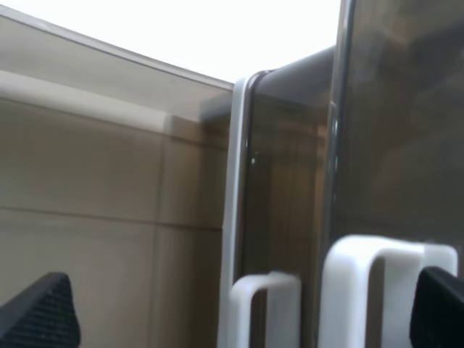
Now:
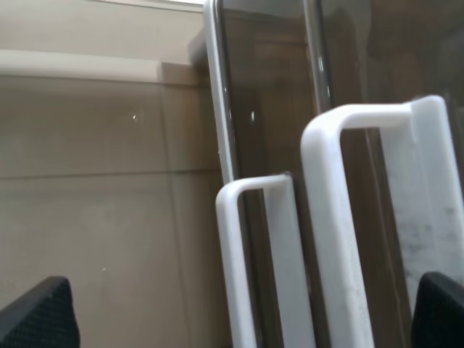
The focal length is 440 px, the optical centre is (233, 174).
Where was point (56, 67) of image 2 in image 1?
[67, 103]
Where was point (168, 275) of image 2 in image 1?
[137, 331]
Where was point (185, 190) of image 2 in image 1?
[170, 244]
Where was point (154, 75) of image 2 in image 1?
[160, 126]
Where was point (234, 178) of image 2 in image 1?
[237, 260]
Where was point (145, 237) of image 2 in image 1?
[121, 288]
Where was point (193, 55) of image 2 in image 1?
[204, 114]
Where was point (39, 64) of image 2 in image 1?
[51, 96]
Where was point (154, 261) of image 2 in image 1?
[125, 314]
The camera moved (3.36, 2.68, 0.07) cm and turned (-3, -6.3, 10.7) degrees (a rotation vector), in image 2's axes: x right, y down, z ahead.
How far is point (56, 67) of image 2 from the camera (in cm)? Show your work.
In image 1: (67, 103)
Lens distortion: small
Corrected for the turn = (67, 103) rotated by (3, 6.3, -10.7) degrees = (107, 109)
Parallax in x = 107 - 56 = 51 px
Pixels from centre = 107 - 233 = -126 px
Depth = (focal length × move right - pixels from centre × move ahead) / parallax = (440 × 3.36 - (-126) × 0.07) / 51 = (1478.4 - (-8.82)) / 51 = 1487.22 / 51 = 29.2 cm
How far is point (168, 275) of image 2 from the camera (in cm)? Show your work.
In image 1: (137, 331)
Lens distortion: small
Corrected for the turn = (137, 331) rotated by (3, 6.3, -10.7) degrees = (215, 314)
Parallax in x = 215 - 168 = 47 px
Pixels from centre = 215 - 233 = -18 px
Depth = (focal length × move right - pixels from centre × move ahead) / parallax = (440 × 3.36 - (-18) × 0.07) / 47 = (1478.4 - (-1.26)) / 47 = 1479.66 / 47 = 31.5 cm
